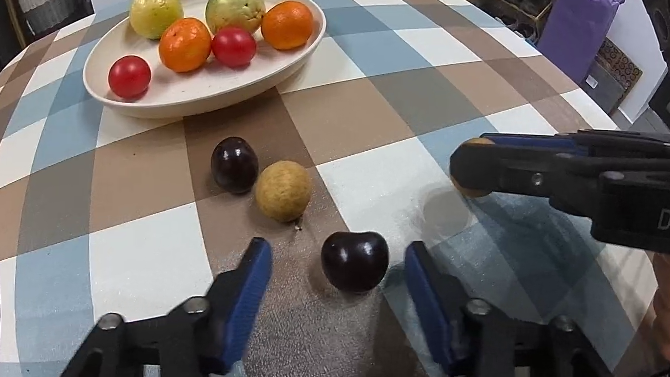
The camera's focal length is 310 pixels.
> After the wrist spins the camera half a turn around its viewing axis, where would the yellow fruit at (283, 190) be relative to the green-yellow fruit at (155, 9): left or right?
Left
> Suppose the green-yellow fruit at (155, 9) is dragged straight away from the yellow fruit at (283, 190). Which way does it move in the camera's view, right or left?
Left
